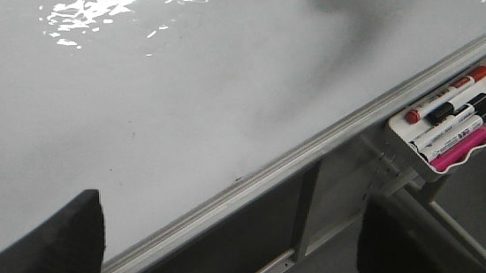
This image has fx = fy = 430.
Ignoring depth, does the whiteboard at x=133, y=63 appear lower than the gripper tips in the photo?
No

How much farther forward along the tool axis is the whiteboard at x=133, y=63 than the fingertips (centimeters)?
16.1 centimeters

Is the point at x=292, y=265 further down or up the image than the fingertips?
Down

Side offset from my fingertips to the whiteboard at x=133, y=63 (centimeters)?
Left by 5.9 centimeters

